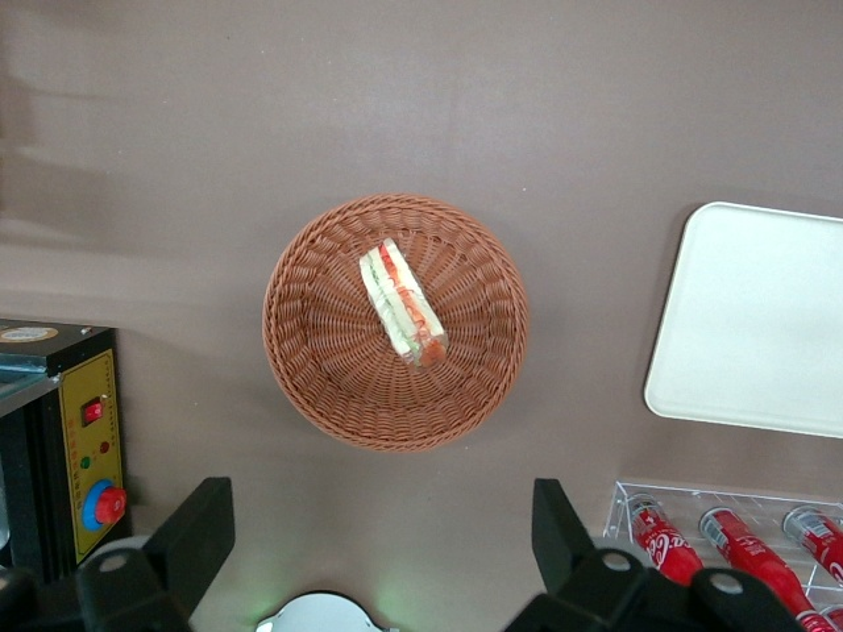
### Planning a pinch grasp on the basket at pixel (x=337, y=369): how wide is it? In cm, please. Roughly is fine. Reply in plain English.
For the basket at pixel (x=337, y=369), the width is 29 centimeters.

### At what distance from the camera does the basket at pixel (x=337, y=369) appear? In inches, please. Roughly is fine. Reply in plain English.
Seen from the camera, the basket at pixel (x=337, y=369) lies at a depth of 24 inches.

